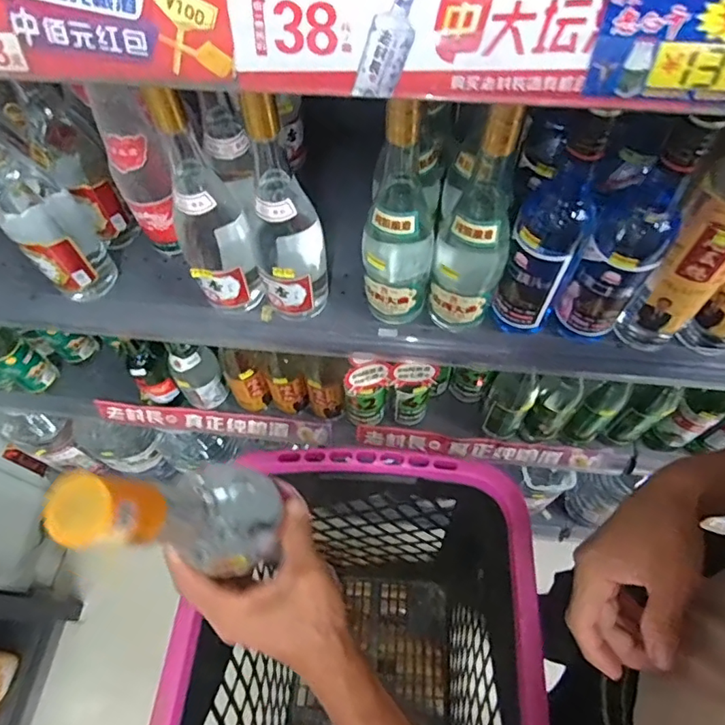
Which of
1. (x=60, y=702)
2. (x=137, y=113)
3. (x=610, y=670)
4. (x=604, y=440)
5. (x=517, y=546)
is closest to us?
(x=610, y=670)

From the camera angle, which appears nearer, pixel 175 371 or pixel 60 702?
pixel 175 371

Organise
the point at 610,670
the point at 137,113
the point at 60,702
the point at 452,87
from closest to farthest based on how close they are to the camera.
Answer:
the point at 452,87 → the point at 610,670 → the point at 137,113 → the point at 60,702

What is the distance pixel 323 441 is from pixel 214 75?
655 millimetres

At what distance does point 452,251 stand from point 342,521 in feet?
1.47

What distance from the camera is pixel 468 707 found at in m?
0.70

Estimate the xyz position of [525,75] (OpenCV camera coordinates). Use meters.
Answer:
(0.093, -0.163, 0.305)

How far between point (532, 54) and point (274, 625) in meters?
0.38

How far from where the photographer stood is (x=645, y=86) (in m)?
0.30

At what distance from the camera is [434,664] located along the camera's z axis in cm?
93.8

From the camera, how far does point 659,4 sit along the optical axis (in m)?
0.28

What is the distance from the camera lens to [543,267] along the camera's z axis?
1.588 ft

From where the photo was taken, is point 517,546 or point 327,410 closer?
point 517,546

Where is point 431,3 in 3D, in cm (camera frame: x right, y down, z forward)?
(3.7, -19.2, 28.7)

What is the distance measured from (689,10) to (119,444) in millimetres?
1098

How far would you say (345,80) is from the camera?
0.32 meters

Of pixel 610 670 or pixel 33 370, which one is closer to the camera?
pixel 610 670

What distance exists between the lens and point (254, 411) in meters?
0.89

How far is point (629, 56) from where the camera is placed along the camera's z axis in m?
0.29

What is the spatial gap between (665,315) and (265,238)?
1.358 ft

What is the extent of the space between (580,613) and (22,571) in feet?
4.28

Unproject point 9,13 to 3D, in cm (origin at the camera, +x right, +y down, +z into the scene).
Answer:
(-20.6, -20.3, 31.1)

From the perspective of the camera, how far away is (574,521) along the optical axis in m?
1.13
